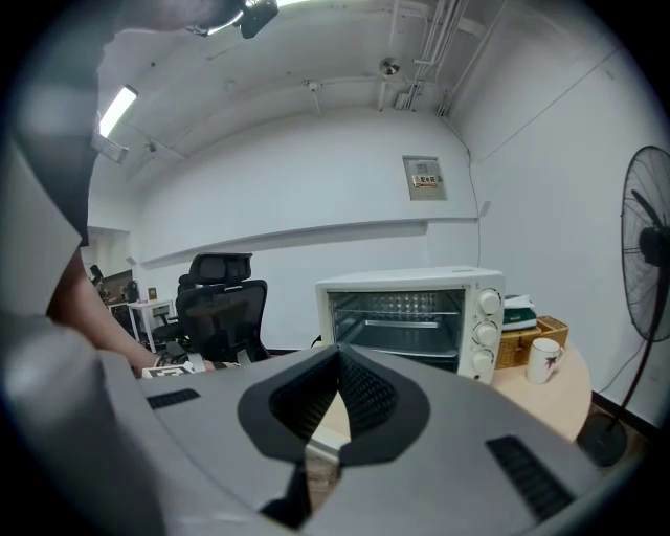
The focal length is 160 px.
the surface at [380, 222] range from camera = 5.3 feet.
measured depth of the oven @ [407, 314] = 1.8 feet.
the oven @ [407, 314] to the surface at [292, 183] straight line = 5.6 feet.
